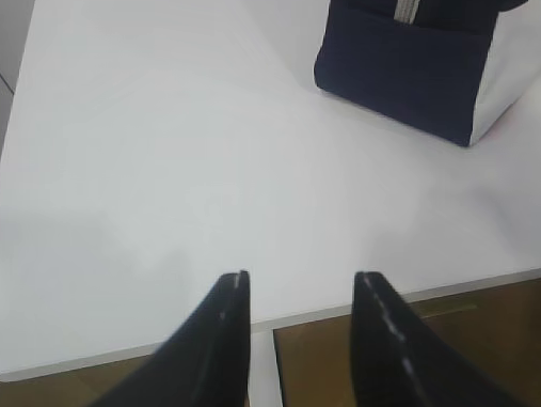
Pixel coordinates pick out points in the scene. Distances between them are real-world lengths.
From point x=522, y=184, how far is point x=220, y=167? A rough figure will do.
0.22 m

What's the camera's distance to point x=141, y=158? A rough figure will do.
0.42 m

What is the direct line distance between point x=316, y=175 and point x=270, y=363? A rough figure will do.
0.46 m

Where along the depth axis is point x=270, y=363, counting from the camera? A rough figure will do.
0.77 m

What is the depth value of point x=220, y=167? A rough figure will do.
0.40 m

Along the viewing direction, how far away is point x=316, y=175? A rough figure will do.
0.39 m

